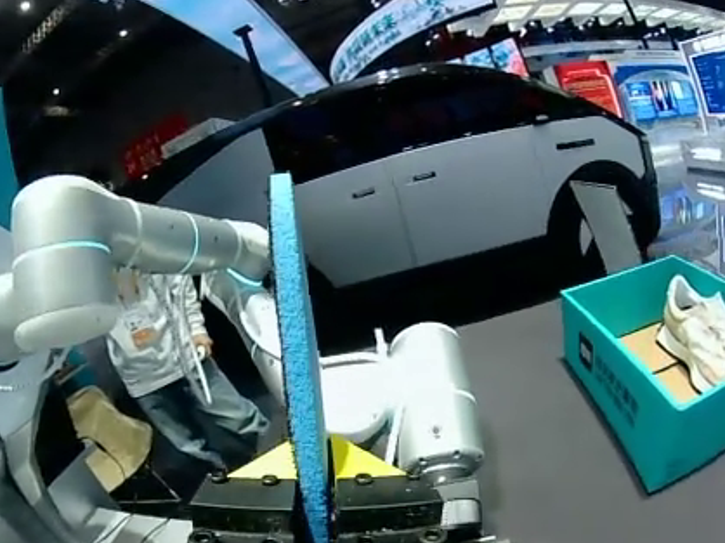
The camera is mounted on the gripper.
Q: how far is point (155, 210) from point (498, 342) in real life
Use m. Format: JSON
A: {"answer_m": 0.72}
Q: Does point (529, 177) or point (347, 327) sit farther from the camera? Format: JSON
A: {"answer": "point (347, 327)"}
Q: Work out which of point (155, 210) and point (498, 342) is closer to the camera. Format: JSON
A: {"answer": "point (155, 210)"}
